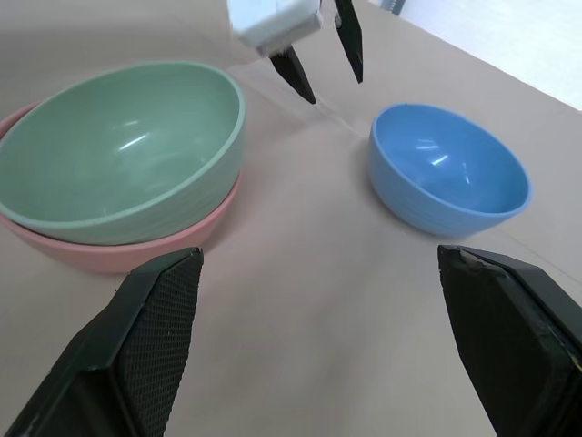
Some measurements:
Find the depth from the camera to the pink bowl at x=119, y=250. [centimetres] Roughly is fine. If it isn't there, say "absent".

17 cm

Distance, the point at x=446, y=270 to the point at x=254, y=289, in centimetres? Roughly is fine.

15 cm

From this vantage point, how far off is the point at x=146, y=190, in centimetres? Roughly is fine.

26 cm

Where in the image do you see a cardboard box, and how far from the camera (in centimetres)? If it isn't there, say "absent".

absent

